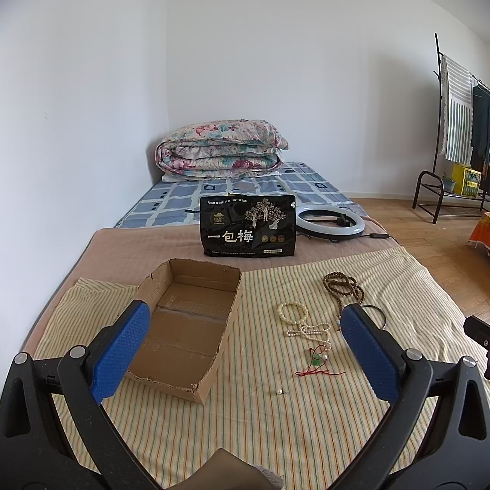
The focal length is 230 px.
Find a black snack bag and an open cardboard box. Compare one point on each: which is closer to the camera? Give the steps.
Black snack bag: at (248, 226), depth ≈ 56.8 cm
Open cardboard box: at (186, 324), depth ≈ 38.8 cm
Comparison: 38.8 < 56.8
Closer: open cardboard box
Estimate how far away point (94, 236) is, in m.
0.659
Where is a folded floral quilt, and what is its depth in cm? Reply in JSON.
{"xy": [220, 155], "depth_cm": 123.2}
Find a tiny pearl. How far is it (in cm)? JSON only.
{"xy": [279, 392], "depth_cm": 27.6}
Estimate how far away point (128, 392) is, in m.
0.263
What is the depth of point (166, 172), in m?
1.231
